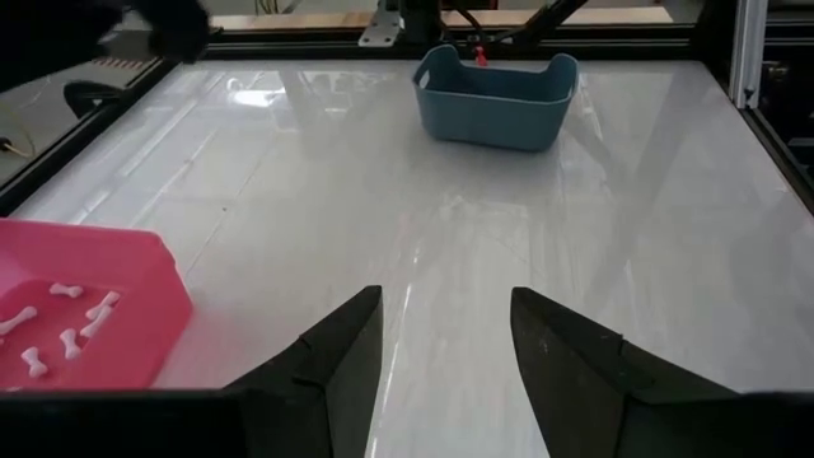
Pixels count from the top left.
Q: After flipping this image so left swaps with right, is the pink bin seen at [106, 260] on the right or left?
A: right
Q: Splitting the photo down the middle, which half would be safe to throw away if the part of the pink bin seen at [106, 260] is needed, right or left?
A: right
